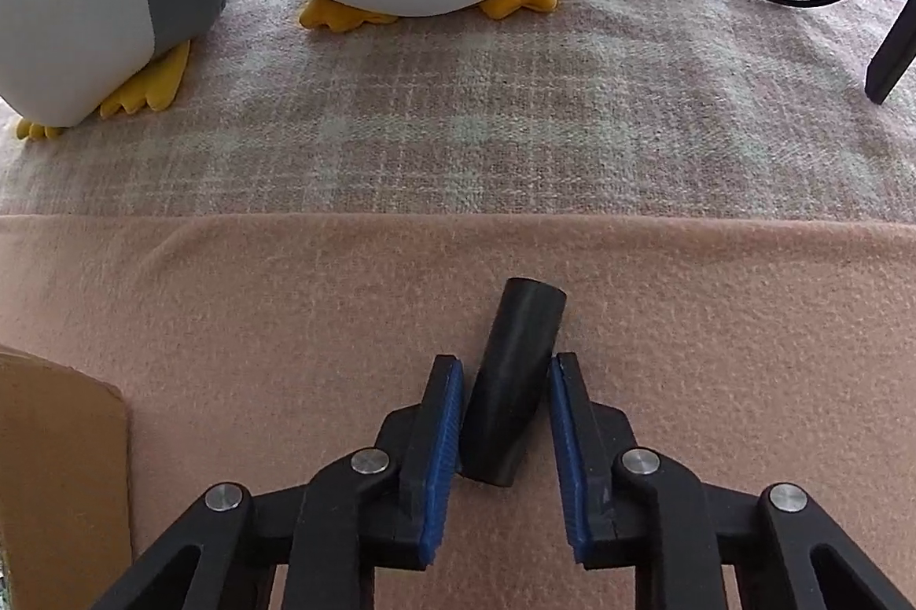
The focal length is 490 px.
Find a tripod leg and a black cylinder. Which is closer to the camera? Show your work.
Tripod leg: pixel (896, 54), depth ≈ 13.7 cm
Black cylinder: pixel (508, 391), depth ≈ 11.4 cm
Compare the depths: 11.4 < 13.7
Closer: black cylinder
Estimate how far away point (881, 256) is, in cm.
13.1
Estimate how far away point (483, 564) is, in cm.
10.9
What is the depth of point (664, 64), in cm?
16.4
